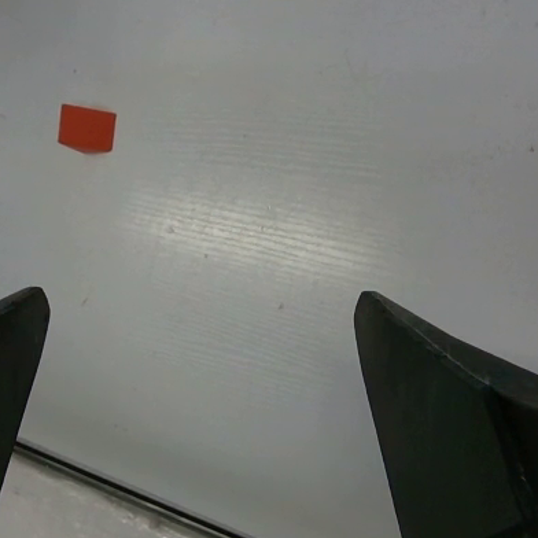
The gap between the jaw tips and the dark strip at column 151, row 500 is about 10 inches.
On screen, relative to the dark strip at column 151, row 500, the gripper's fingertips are higher.
